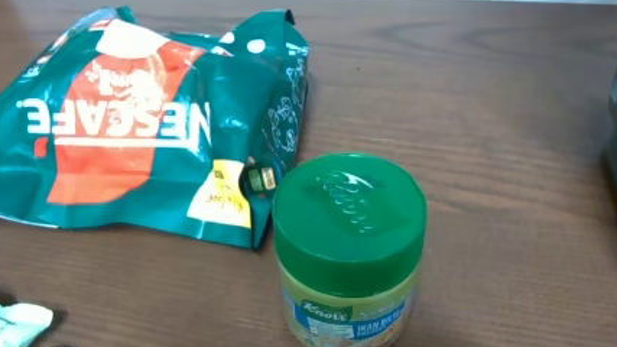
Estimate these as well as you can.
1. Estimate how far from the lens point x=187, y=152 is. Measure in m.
0.293
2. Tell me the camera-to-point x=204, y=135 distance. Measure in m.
0.291
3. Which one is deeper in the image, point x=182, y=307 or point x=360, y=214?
point x=182, y=307
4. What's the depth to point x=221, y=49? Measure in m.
0.337
